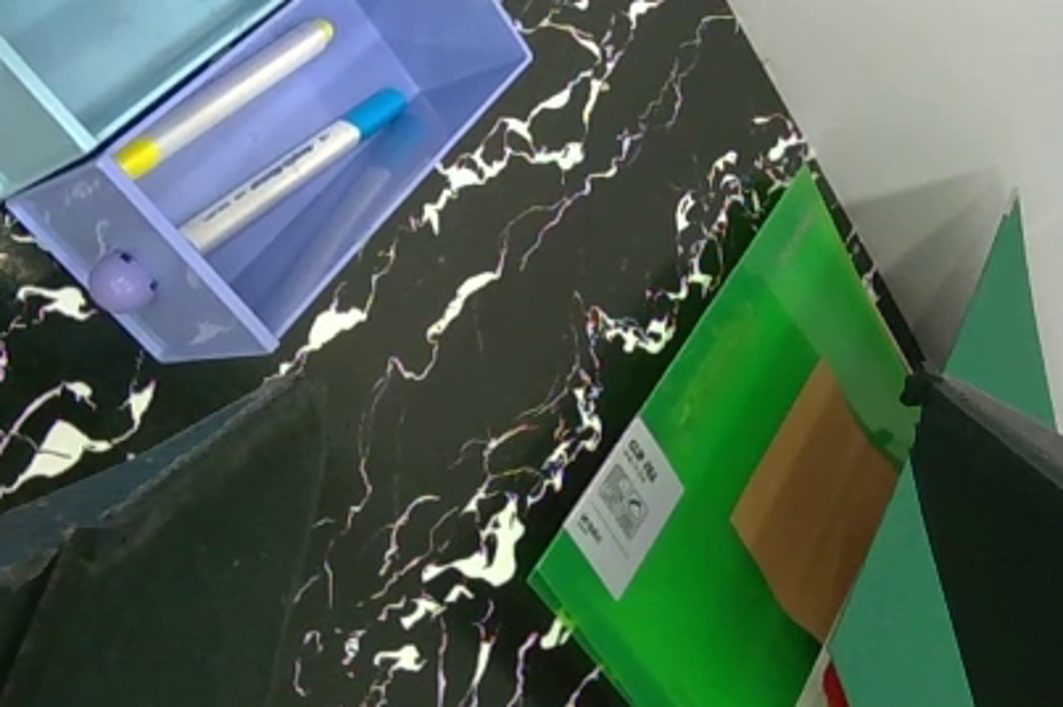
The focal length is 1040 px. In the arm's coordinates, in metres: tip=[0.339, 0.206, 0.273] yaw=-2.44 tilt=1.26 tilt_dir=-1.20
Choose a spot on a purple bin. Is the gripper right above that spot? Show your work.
Purple bin: at (333, 40)
Spot straight below the gripper: (35, 474)
Error right in the picture ≈ 0.089 m
Error up in the picture ≈ 0.179 m
Picture right, in the arm's axes = (cos(yaw), sin(yaw)) = (cos(-2.44), sin(-2.44)) = (-0.764, -0.645)
Picture up, in the arm's axes = (-sin(yaw), cos(yaw)) = (0.645, -0.764)
Move = error right × picture right + error up × picture up = 0.089 × (-0.764, -0.645) + 0.179 × (0.645, -0.764) = (0.047, -0.194) m
Goal = tip + move = (0.339, 0.206) + (0.047, -0.194) = (0.386, 0.012) m
Distance to move = √(0.047² + (-0.194)²) = 0.200 m
Lined up (within 0.02 m)? 0.200 ≥ 0.02, so no
